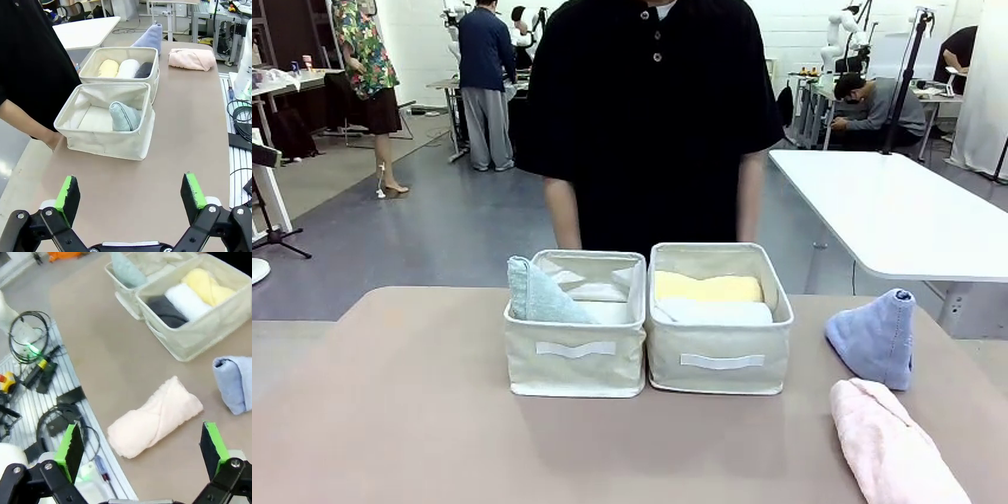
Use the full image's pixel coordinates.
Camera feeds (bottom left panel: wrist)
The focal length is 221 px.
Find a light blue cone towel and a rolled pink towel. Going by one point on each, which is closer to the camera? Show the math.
Light blue cone towel: pixel (247, 380), depth: about 39.7 cm
Rolled pink towel: pixel (154, 416), depth: about 46.9 cm
Comparison: 39.7 < 46.9
Closer: light blue cone towel
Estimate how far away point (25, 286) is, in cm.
323.7
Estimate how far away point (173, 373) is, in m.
0.602
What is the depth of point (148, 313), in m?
0.578
